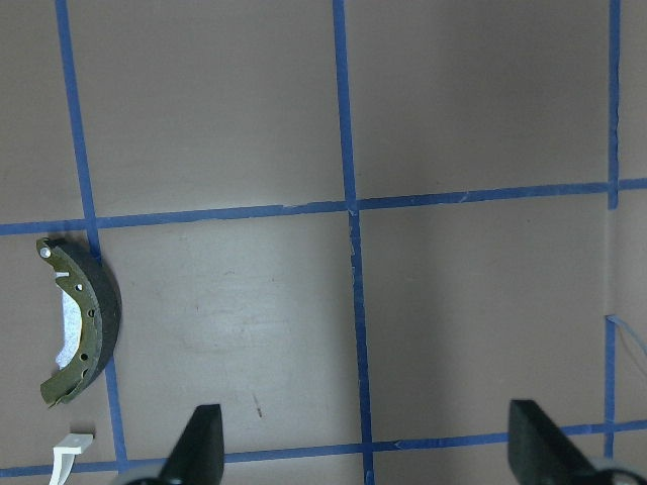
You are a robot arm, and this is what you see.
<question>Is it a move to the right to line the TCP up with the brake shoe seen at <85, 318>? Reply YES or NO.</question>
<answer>NO</answer>
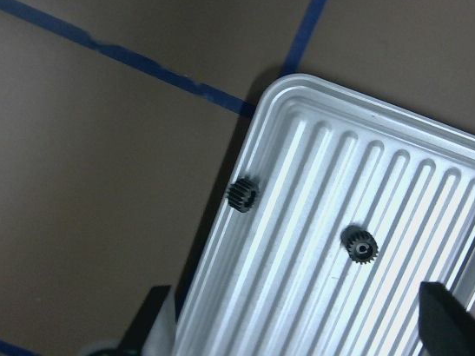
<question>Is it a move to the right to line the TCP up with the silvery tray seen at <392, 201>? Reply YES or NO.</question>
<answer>YES</answer>
